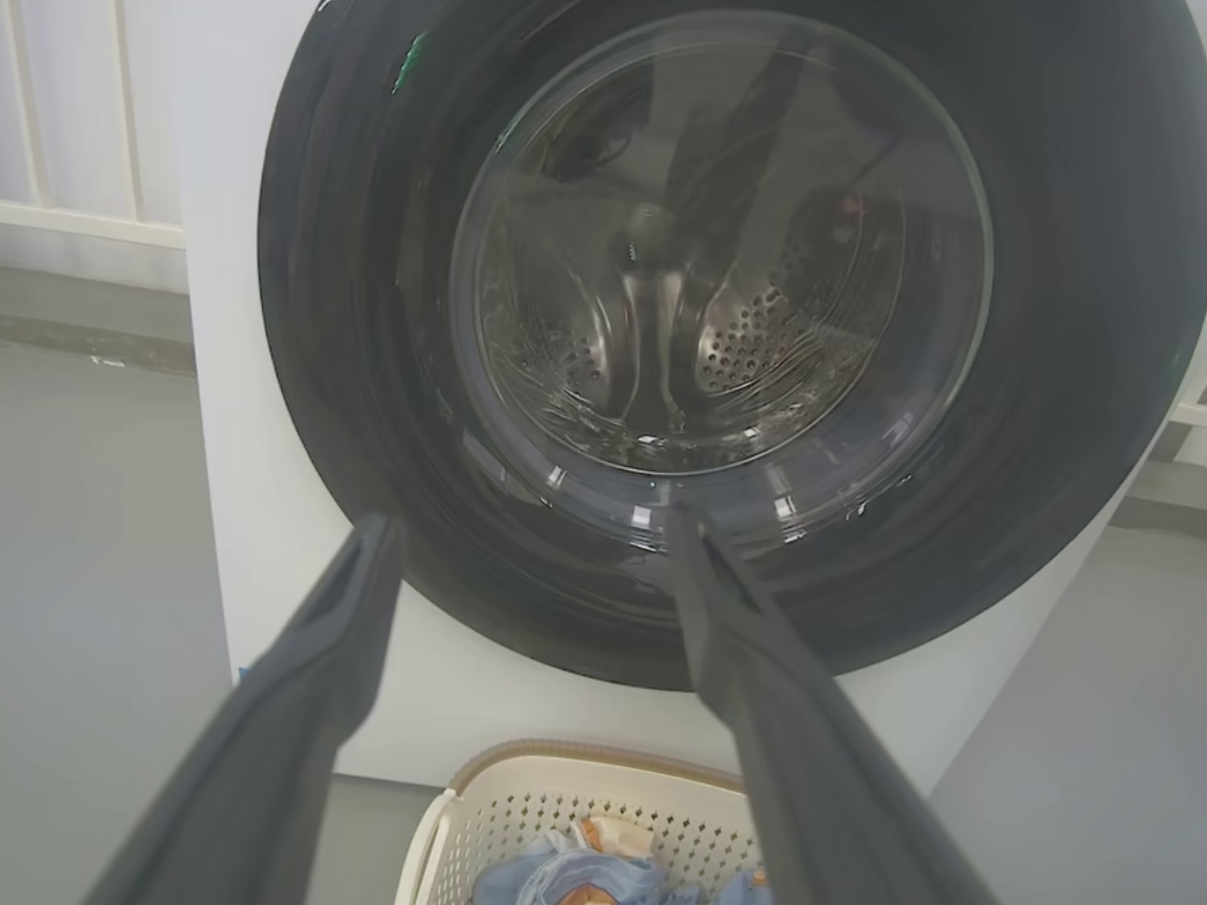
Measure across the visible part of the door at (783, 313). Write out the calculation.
Actual span ≈ 45.9 cm
Opposite edges: (265, 313), (1204, 313)
Apparent span = 1204 − 265 = 939 px
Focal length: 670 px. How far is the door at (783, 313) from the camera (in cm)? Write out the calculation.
Depth = focal length × actual span / apparent span = 670 × 45.9 / 939 = 32.8 cm
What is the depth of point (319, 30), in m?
0.289
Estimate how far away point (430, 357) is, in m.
0.386
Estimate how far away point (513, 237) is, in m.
0.379
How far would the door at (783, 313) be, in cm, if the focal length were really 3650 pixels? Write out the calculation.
Depth = focal length × actual span / apparent span = 3650 × 45.9 / 939 = 178.4 cm
